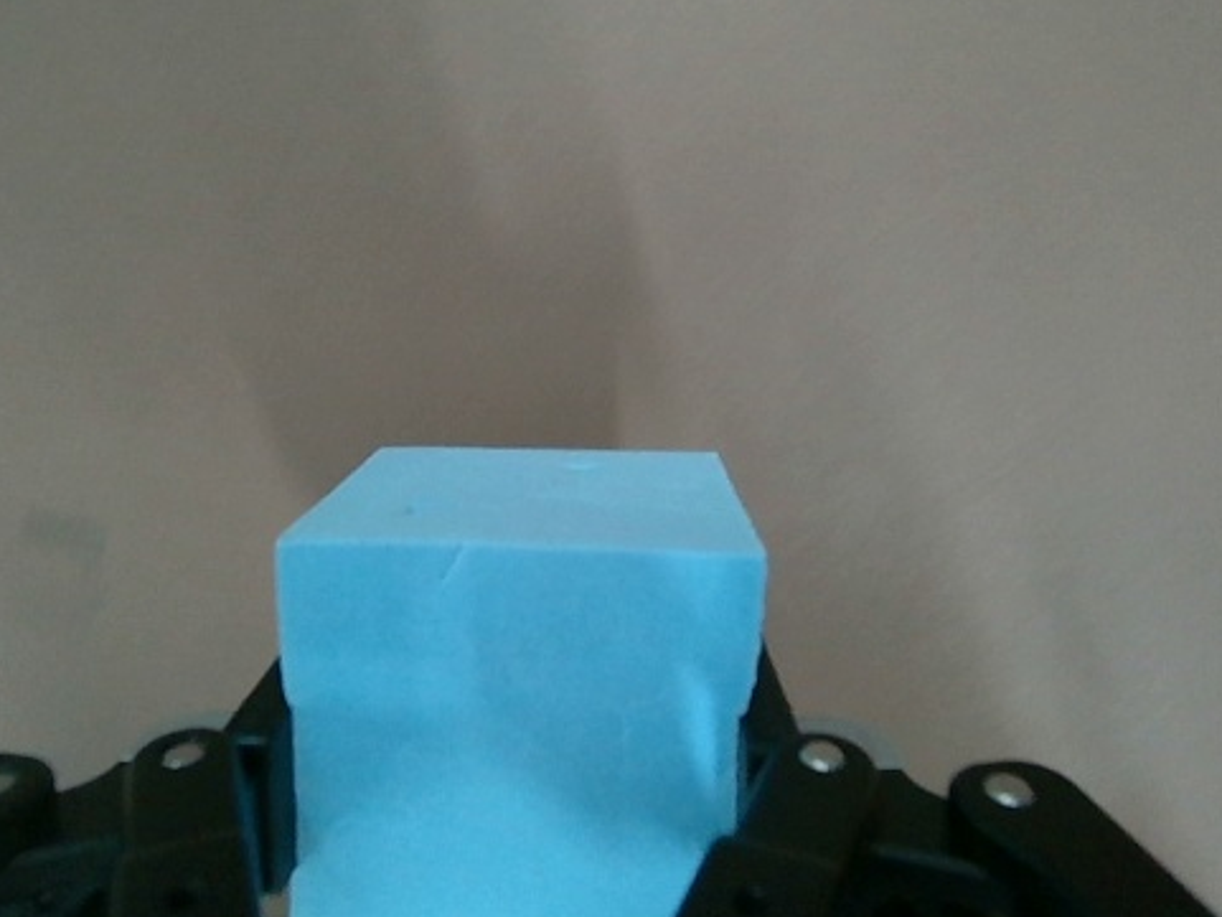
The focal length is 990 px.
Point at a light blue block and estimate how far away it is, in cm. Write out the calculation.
Location: (519, 631)
Edge pixels: (285, 685), (750, 685)
Size in the image = 750 - 285 = 465 px
Physical size: about 5.7 cm
Depth = focal length * physical size / size in the image = 990 * 5.7 / 465 = 12.1 cm
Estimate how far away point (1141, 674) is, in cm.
23.6
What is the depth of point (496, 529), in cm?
12.4
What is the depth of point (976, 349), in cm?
22.7
